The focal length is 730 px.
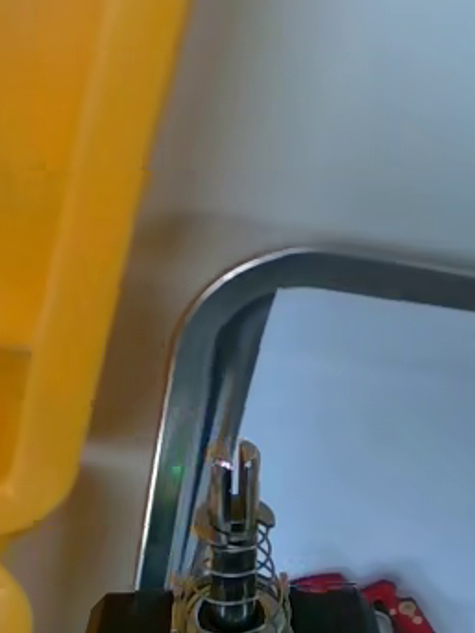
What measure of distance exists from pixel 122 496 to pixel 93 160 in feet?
0.505

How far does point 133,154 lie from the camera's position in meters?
0.155

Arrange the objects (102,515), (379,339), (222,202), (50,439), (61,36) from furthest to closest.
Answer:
1. (102,515)
2. (379,339)
3. (222,202)
4. (61,36)
5. (50,439)

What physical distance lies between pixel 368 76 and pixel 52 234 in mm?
109

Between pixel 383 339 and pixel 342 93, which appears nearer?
pixel 342 93

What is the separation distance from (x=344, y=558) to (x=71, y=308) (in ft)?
0.562

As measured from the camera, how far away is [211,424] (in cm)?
25.0

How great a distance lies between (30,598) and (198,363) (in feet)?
0.449

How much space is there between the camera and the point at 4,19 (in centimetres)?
20.2

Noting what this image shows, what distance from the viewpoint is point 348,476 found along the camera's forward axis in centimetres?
27.1

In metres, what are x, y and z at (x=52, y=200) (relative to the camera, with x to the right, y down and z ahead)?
(-0.057, -0.036, 0.224)

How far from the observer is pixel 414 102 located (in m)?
0.218

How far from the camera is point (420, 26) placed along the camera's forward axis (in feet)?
0.685

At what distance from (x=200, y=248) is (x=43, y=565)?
5.53 inches

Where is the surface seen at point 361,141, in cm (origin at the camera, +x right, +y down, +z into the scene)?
(3.8, -5.4, 22.2)

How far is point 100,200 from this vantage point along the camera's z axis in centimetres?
15.9

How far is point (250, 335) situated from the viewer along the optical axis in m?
0.243

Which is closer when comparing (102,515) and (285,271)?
(285,271)

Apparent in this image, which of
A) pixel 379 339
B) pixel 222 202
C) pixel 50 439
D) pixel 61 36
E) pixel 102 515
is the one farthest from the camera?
pixel 102 515

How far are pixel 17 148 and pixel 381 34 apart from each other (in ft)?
0.375

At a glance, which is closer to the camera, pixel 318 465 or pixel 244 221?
pixel 244 221

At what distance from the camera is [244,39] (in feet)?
0.684

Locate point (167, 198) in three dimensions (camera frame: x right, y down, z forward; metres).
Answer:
(-0.022, -0.037, 0.227)
